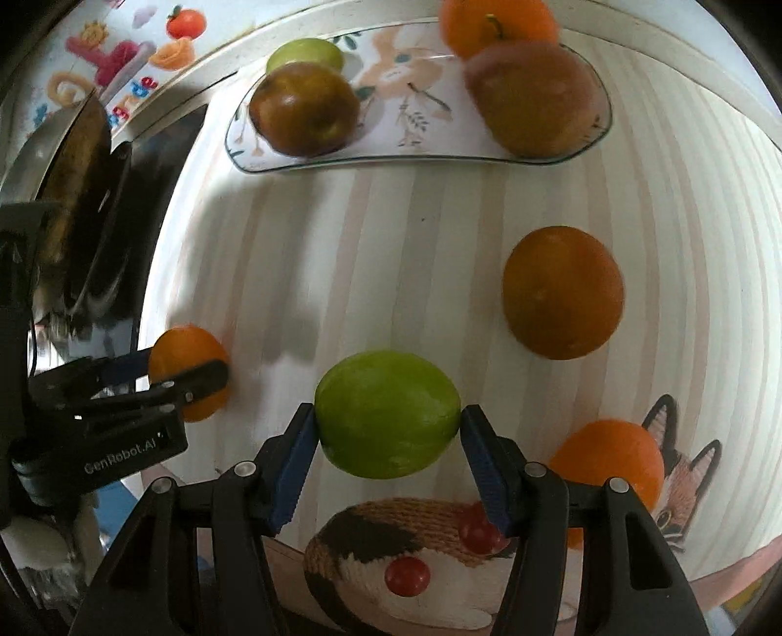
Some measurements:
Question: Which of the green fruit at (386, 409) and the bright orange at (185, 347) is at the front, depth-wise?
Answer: the green fruit

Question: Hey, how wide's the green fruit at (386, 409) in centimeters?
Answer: ~5.3 centimetres

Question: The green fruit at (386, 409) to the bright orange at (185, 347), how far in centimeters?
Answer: ~13.3 centimetres

